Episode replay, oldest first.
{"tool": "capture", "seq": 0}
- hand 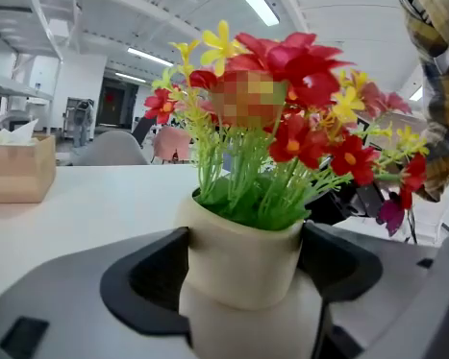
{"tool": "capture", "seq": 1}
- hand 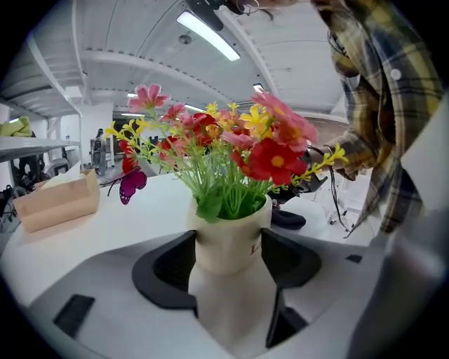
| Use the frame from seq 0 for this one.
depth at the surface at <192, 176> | 1.4 feet |
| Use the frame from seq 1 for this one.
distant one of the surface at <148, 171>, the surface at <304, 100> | the surface at <304, 100> |
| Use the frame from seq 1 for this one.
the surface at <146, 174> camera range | 2.7 feet |
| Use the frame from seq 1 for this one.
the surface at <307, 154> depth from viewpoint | 0.6 feet |
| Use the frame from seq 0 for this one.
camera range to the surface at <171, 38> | 7.5 feet |
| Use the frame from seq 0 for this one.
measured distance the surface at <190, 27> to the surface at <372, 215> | 11.4 feet |
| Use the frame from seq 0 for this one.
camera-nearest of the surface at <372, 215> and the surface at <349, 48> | the surface at <372, 215> |
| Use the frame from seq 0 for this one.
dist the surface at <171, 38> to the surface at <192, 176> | 12.6 feet |
